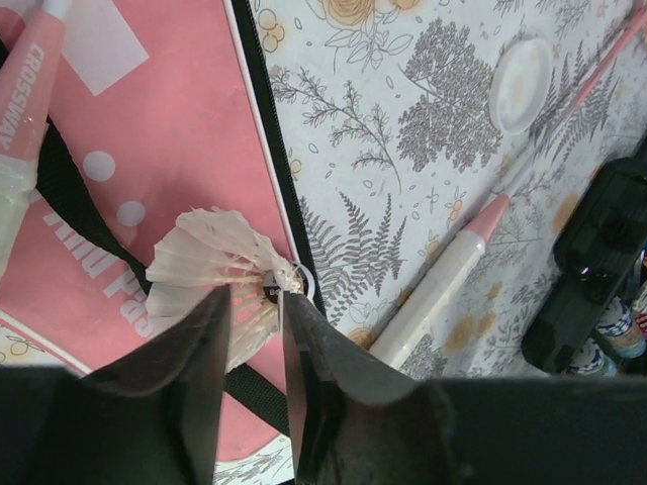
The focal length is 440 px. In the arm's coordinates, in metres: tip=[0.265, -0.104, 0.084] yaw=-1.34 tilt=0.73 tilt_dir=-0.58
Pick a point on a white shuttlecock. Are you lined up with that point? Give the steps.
White shuttlecock: pixel (211, 253)
Going straight down, the gripper lands at: (222, 275)
Offset right in the picture: about -0.003 m
Offset up in the picture: about 0.009 m
Picture right, in the arm's axes = (cos(yaw), sin(yaw)) = (cos(-1.34), sin(-1.34)) = (0.229, -0.973)
Picture up, in the arm's axes = (-sin(yaw), cos(yaw)) = (0.973, 0.229)
Move = offset right * picture right + offset up * picture up = -0.003 * (0.229, -0.973) + 0.009 * (0.973, 0.229) = (0.008, 0.005) m
New position = tip + move = (0.265, -0.104) + (0.008, 0.005) = (0.273, -0.099) m
Distance to move = sqrt(0.008^2 + 0.005^2) = 0.009 m
Lined up (within 0.02 m)? 0.009 < 0.02, so yes
